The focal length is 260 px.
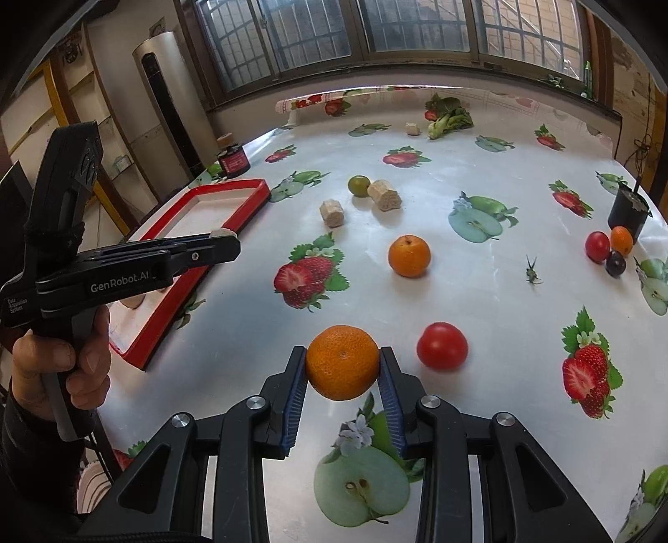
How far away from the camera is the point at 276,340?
19.9 cm

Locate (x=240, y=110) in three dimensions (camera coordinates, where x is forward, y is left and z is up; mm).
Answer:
(1504, 764, 1352)

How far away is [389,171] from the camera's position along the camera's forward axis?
331mm

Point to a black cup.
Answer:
(628,213)

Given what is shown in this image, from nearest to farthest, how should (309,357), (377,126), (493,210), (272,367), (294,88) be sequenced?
(309,357), (272,367), (493,210), (377,126), (294,88)

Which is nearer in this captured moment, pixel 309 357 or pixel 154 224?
pixel 309 357

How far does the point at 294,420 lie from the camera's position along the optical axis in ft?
0.264

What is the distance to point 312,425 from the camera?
0.152 m

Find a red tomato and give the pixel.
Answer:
[441,345]

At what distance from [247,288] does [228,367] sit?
8.4 cm

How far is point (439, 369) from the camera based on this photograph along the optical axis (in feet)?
0.488

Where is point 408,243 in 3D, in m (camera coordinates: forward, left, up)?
(0.197, -0.053, 0.035)

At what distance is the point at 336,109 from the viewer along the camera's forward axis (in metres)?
0.554

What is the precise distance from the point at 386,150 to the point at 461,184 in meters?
0.159

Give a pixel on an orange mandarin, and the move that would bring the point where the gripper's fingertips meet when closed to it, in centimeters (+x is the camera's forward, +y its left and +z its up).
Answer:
(342, 362), offset (-2.6, 0.0, 0.5)

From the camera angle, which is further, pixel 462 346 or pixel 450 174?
pixel 450 174

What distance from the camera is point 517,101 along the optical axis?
34.5cm

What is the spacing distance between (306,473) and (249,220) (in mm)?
299

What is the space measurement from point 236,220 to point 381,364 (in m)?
0.268

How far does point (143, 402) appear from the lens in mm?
180
